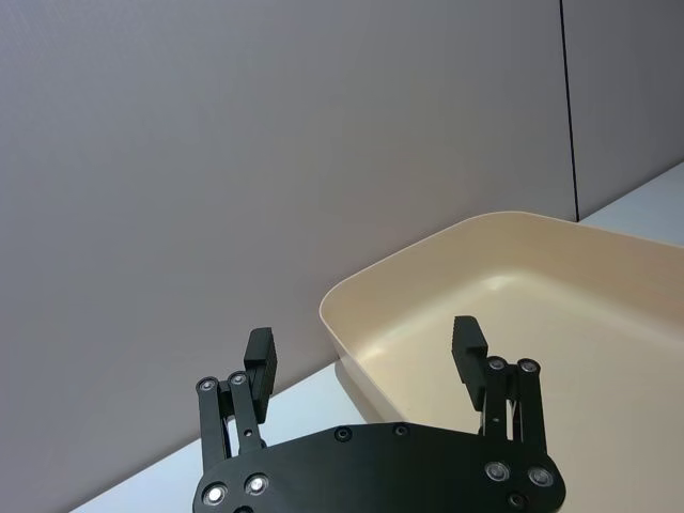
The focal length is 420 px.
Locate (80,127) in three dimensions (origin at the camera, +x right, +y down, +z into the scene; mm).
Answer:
(-178, -89, 285)

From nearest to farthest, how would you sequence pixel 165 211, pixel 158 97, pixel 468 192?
pixel 158 97 → pixel 165 211 → pixel 468 192

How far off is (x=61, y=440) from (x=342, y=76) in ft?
1.247

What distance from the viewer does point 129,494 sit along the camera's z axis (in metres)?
0.333

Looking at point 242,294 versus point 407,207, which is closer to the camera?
point 242,294

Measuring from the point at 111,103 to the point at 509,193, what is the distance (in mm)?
418

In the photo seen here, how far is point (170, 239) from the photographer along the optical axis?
33.2cm

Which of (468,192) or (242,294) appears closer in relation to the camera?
(242,294)

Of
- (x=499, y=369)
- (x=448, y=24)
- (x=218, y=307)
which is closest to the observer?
(x=499, y=369)

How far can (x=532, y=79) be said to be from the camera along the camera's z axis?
471 mm

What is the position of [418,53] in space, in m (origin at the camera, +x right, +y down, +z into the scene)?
(0.073, -0.192, 0.393)

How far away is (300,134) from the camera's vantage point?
0.360 metres

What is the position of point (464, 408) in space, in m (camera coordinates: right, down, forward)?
(0.098, 0.120, 0.334)

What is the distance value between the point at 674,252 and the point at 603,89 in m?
0.312

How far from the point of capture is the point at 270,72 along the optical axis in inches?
13.17

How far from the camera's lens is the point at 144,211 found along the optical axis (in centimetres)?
31.8

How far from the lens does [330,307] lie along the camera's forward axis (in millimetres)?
385

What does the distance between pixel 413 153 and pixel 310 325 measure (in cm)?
19.9

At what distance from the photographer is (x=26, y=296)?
11.64 inches

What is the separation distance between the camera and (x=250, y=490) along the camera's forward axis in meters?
0.112

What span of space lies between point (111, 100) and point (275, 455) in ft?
0.902

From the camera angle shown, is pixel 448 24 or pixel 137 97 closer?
pixel 137 97

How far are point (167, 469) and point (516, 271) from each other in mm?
393
